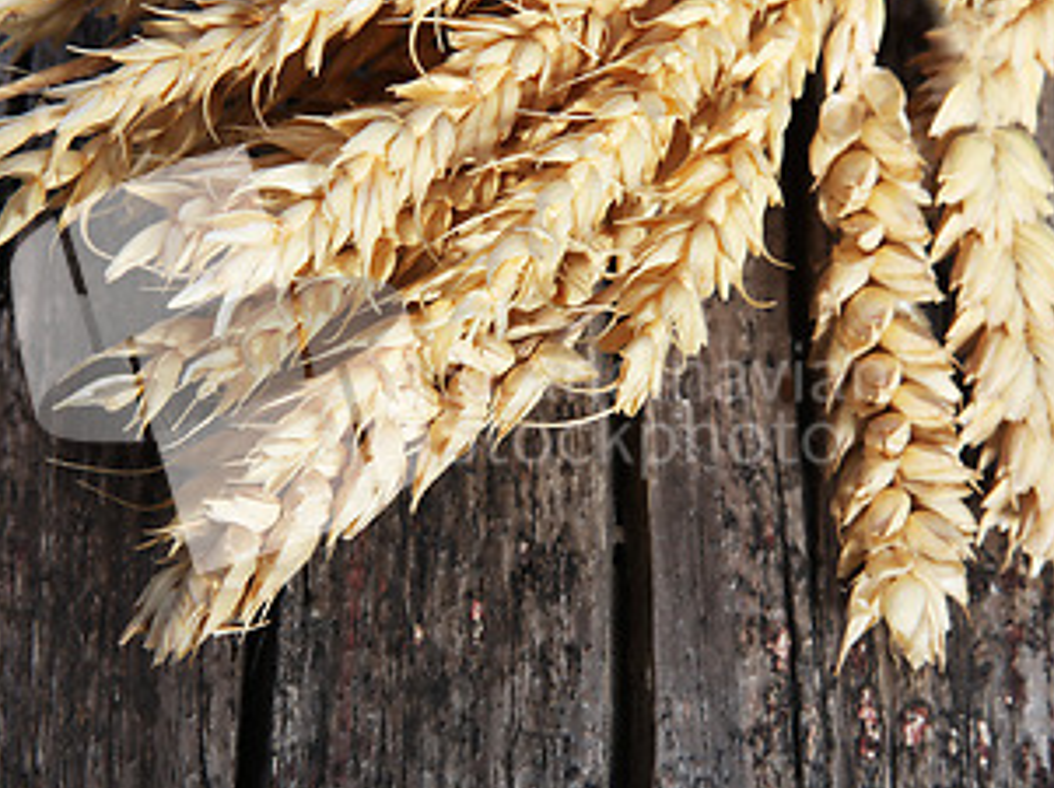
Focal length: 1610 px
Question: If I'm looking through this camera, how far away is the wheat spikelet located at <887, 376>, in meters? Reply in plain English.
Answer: 0.225 m.

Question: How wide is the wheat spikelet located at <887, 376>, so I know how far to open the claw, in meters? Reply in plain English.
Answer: I'd estimate 0.017 m.

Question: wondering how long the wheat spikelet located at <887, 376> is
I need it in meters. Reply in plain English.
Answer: around 0.083 m

